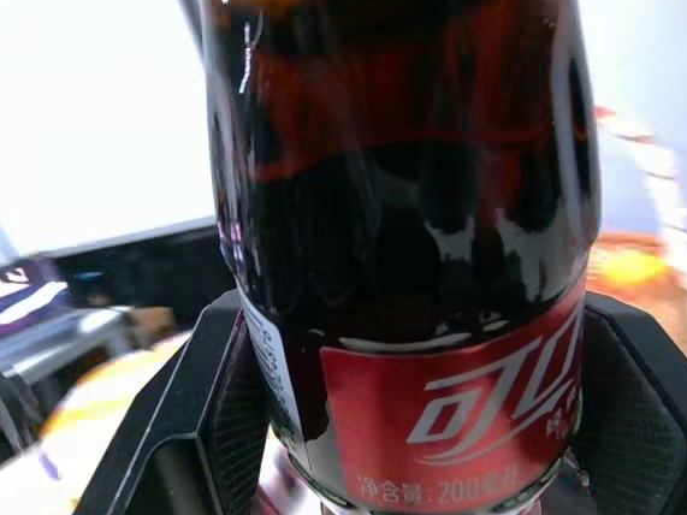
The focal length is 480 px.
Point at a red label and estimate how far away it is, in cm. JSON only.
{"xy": [444, 433], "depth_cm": 5.8}
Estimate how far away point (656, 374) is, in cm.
6.3
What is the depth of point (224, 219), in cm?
6.1
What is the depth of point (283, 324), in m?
0.059
